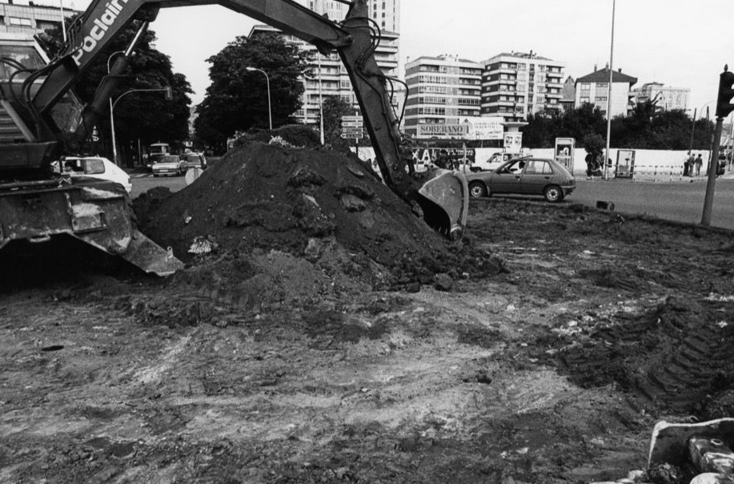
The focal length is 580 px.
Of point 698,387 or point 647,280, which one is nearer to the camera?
point 698,387

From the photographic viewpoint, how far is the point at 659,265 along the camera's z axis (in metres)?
9.62

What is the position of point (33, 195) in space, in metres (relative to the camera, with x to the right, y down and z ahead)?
(-3.89, -0.53, 6.93)

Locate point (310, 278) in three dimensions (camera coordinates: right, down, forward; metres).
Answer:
(-0.73, 0.47, 7.53)

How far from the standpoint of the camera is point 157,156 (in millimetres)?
44014

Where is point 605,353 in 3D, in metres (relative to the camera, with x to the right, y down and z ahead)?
(2.28, 1.07, 5.49)

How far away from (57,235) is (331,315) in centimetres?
352

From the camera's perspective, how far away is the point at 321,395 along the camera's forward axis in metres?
4.74

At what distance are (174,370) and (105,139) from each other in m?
44.1

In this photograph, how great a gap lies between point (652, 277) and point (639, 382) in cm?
441

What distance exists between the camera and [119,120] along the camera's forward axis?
45.4 meters

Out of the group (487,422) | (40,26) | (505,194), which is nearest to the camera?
(487,422)

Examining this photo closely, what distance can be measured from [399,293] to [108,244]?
3.75 m

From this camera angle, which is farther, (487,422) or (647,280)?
(647,280)

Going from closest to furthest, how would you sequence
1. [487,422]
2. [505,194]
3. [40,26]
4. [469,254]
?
[487,422]
[469,254]
[505,194]
[40,26]

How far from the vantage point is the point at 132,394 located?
4.80m

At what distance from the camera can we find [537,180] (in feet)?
66.0

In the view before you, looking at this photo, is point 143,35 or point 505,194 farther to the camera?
point 505,194

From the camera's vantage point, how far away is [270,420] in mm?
4305

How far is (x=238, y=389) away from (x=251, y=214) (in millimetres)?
4272

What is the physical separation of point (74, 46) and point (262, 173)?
3.05 m

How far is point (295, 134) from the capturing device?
36.8ft

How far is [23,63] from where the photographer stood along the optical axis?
27.6ft
